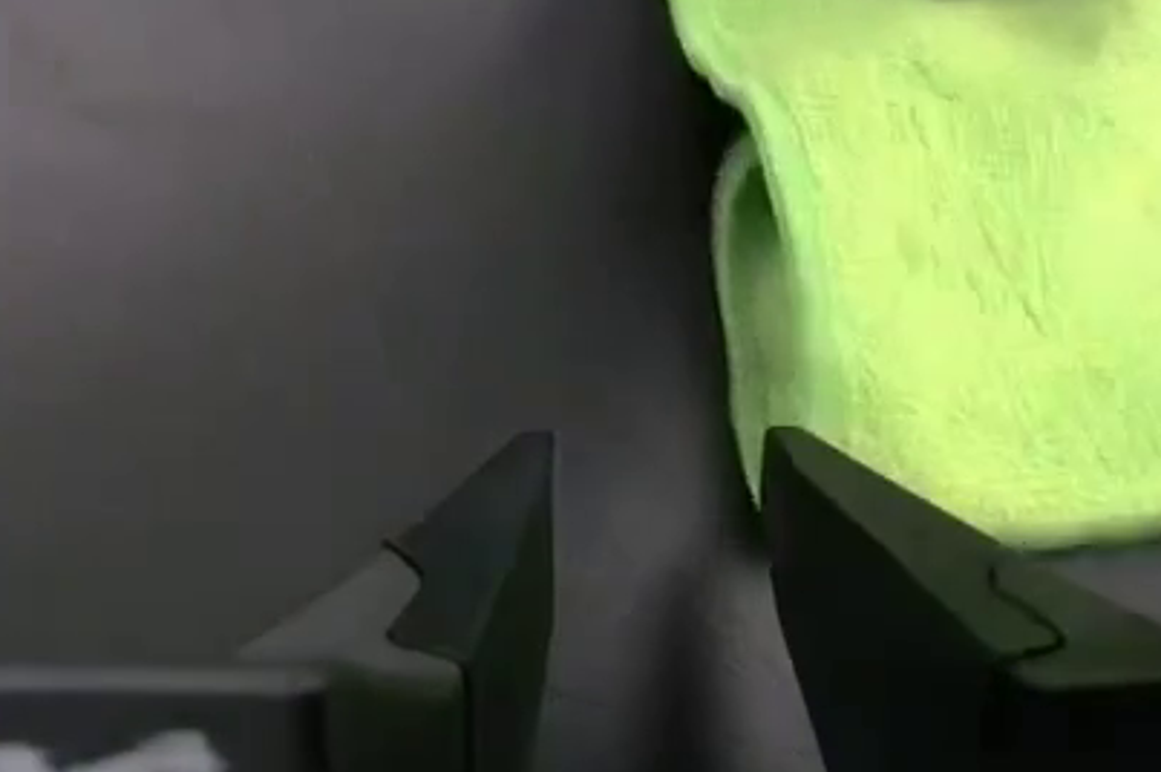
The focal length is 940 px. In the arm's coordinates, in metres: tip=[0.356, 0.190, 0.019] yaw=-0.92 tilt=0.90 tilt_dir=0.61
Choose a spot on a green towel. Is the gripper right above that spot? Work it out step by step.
Green towel: pixel (1101, 188)
Going straight down, the gripper lands at: (631, 534)
Offset right in the image ≈ 0.084 m
Offset up in the image ≈ 0.062 m
Image right, in the arm's axes = (cos(yaw), sin(yaw)) = (cos(-0.92), sin(-0.92)) = (0.606, -0.796)
Image up, in the arm's axes = (-sin(yaw), cos(yaw)) = (0.796, 0.606)
Move = offset right × image right + offset up × image up = 0.084 × (0.606, -0.796) + 0.062 × (0.796, 0.606) = (0.100, -0.029) m
Target = tip + move = (0.356, 0.190) + (0.100, -0.029) = (0.456, 0.161) m
Length of the move = √(0.100² + (-0.029)²) = 0.104 m
Lined up (within 0.02 m)? 0.104 ≥ 0.02, so no
